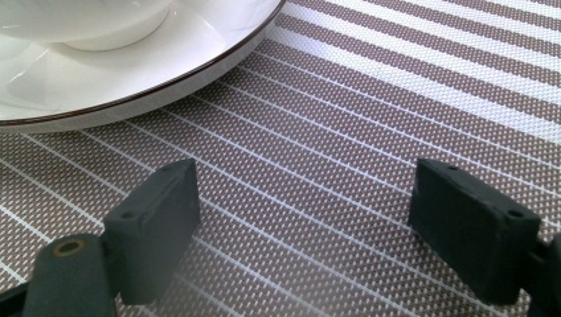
(1) Between the placemat located at [369, 112] and the small plate located at [132, 79], what's the distance? A rough figure will do.
Solution: 11 centimeters.
(2) Tell me the distance from the camera to the spot at pixel [340, 119]. A rough figure will do.
Solution: 12 centimeters.
(3) depth from camera for the placemat located at [369, 112]
A rough figure will do.
Solution: 13 centimeters.
(4) i need the depth for the bowl located at [85, 20]
A rough figure will do.
Solution: 10 centimeters.
(5) How much distance lies between the spot at pixel [453, 204] and the bowl located at [85, 20], point to point? A rough figure will do.
Solution: 13 centimeters.
